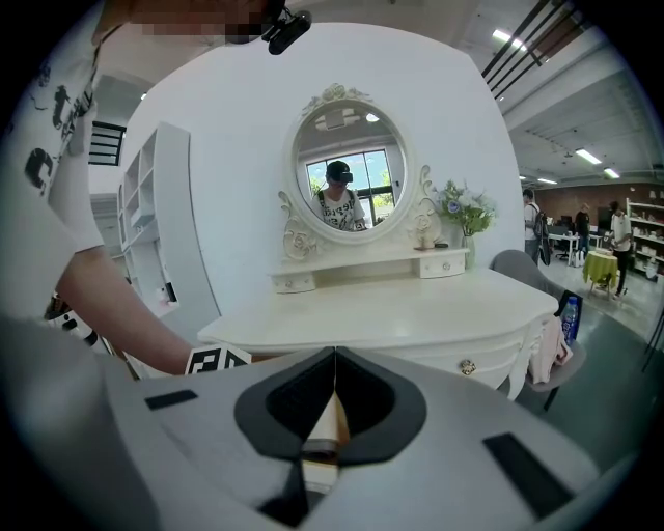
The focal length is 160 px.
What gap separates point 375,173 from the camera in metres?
0.559

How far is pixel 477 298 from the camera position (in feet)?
1.032

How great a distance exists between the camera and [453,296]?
14.02 inches

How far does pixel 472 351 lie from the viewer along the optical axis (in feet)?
0.746

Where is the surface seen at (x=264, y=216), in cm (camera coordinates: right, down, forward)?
(-32.7, -24.3, 66.7)

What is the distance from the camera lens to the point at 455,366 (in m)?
0.247

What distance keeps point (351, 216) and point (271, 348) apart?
0.533 m

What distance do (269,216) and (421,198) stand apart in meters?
0.646

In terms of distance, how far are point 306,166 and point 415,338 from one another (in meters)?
0.704

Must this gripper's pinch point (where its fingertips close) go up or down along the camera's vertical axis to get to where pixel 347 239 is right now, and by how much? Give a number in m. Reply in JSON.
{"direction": "up", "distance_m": 0.171}

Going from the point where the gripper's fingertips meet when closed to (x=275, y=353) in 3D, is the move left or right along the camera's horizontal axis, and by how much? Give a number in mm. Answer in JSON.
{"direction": "left", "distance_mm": 117}

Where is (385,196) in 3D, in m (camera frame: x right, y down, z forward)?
(0.200, -0.289, 0.576)

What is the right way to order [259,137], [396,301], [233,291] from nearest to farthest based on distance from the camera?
1. [396,301]
2. [259,137]
3. [233,291]

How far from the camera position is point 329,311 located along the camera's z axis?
41.1 centimetres

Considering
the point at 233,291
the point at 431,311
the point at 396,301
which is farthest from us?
the point at 233,291

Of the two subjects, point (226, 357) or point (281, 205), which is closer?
point (226, 357)

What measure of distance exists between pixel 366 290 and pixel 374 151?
1.795 ft

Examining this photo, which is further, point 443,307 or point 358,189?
point 358,189

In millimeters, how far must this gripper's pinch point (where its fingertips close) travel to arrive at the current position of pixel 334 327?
244

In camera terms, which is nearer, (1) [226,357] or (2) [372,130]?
(1) [226,357]

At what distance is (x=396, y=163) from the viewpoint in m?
0.529

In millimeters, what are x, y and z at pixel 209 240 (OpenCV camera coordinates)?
(-747, -171, 776)

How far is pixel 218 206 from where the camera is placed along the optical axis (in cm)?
70.7

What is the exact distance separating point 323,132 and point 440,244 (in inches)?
26.08

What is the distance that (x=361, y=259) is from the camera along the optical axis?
55.1 cm

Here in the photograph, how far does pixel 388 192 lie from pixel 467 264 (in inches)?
16.36

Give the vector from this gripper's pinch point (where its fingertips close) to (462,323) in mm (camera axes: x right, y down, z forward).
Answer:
(260, 55, 147)
